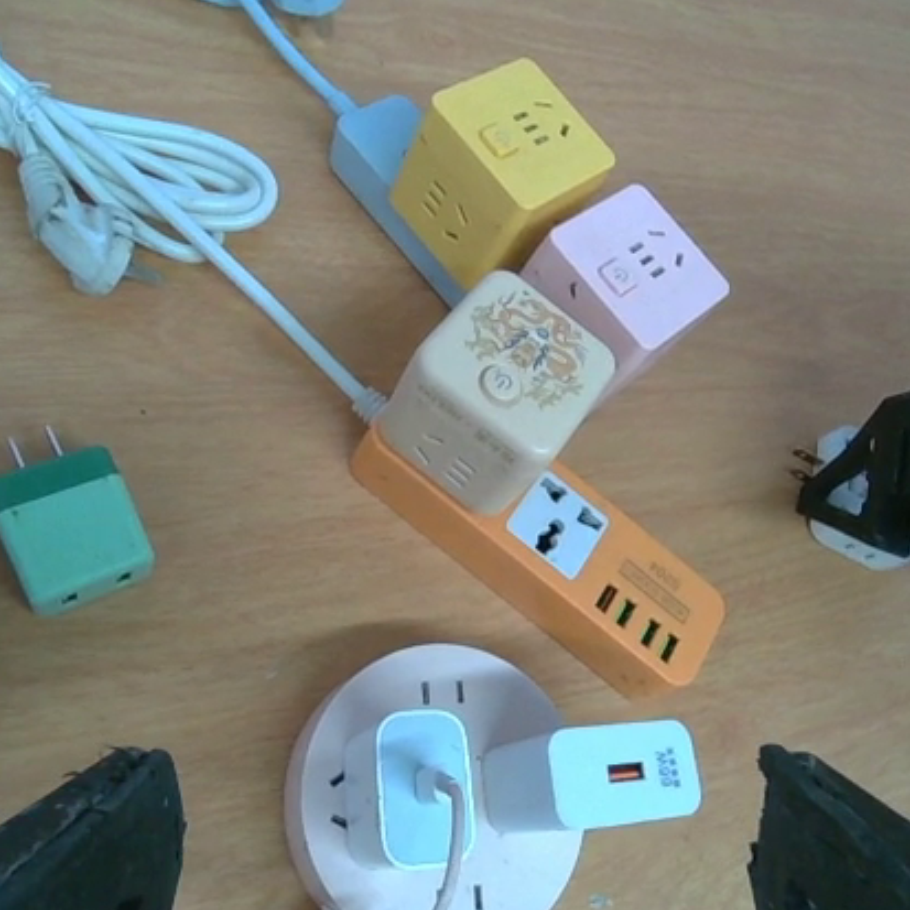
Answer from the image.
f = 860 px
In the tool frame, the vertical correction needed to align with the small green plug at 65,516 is 5.5 centimeters down.
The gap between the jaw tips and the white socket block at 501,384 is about 19.3 centimeters.
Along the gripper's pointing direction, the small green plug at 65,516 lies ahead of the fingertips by 17.3 centimeters.
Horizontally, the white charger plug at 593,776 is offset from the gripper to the right.
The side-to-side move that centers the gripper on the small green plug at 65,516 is 13.0 centimeters to the left.
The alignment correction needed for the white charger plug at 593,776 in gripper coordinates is 3.7 centimeters to the right and 11.2 centimeters down.
